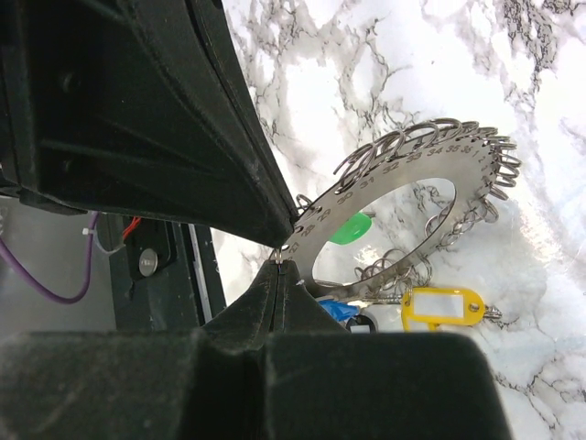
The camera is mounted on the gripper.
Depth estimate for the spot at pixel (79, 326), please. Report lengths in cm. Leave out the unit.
44.8

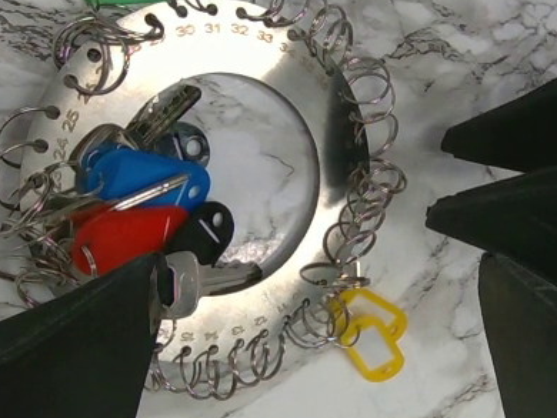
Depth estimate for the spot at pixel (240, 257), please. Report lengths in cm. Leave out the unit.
23.7

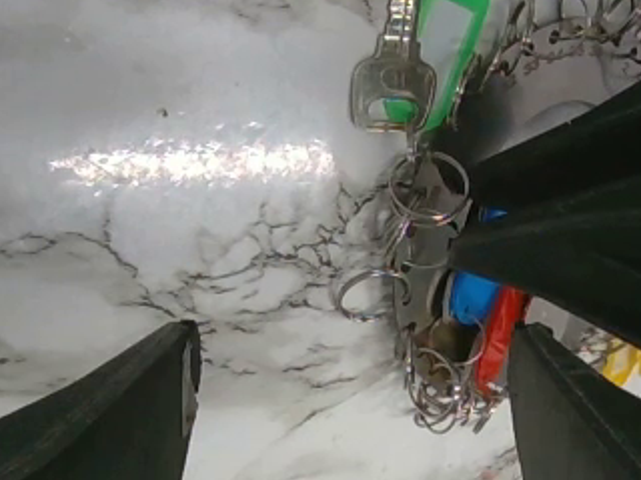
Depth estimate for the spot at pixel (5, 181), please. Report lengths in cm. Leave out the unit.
17.0

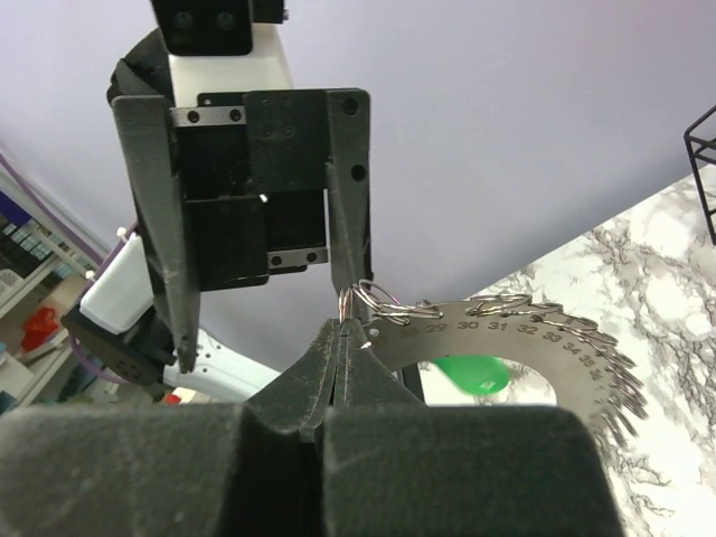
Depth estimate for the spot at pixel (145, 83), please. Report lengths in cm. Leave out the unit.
25.6

